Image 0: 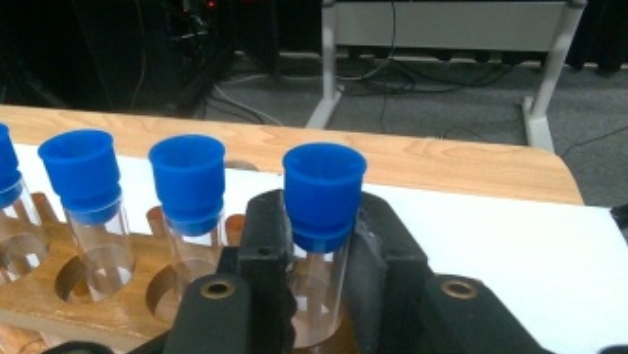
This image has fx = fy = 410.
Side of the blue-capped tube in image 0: left.
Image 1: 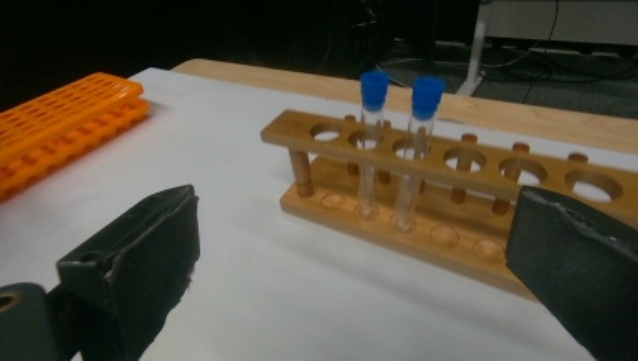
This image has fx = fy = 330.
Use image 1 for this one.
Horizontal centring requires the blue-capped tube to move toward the left.
